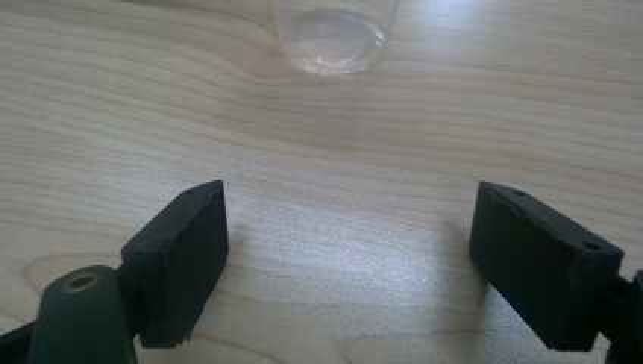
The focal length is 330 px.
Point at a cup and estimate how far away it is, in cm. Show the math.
Pixel: (337, 36)
Endpoints: (279, 38), (389, 38)
Size in the image = 389 − 279 = 110 px
Physical size ≈ 5.1 cm
Distance = focal length × physical size ÷ size in the image = 330 × 5.1 ÷ 110 = 15.3 cm
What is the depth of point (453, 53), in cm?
14.8
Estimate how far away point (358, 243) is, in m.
0.11
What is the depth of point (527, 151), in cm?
12.4
